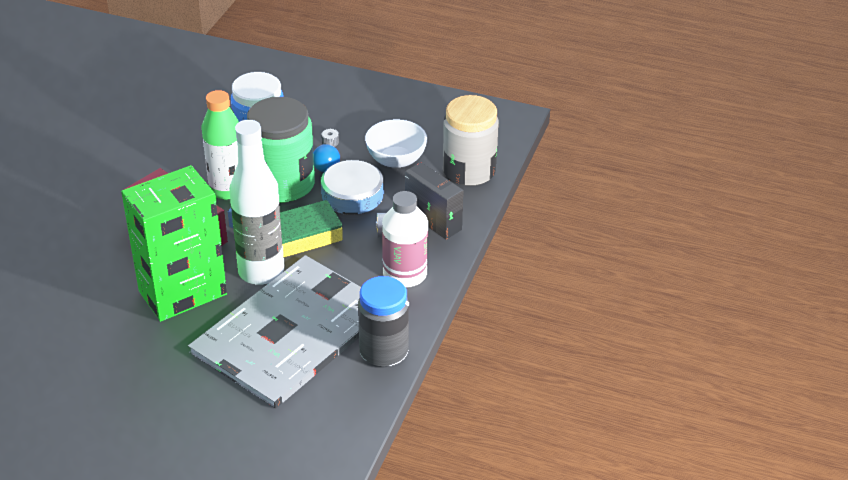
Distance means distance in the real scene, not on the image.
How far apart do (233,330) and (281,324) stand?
0.059 metres

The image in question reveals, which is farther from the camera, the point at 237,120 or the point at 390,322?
the point at 237,120

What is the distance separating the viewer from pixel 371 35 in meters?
3.362

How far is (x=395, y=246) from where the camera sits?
69.21 inches

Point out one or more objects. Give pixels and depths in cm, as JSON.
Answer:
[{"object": "bottle", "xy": [219, 143], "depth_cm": 186.6}, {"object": "jar", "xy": [470, 140], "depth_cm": 189.7}]

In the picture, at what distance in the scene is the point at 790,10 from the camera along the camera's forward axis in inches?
136.29

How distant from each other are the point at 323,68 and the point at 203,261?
541 millimetres

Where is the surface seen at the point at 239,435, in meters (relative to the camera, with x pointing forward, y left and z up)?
(1.612, 0.213, -0.226)

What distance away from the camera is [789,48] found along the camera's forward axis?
3.335m

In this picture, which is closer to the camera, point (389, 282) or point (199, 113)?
point (389, 282)

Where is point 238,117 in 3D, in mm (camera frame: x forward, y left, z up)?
(1961, 261, 172)

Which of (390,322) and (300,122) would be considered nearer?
(390,322)

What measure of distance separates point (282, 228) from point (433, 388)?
75.0cm

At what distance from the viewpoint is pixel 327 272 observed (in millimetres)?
1803

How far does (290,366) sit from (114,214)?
39.3 cm

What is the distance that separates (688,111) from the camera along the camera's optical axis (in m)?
3.141

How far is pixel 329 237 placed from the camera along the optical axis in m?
1.852

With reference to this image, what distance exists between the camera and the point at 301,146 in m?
1.872
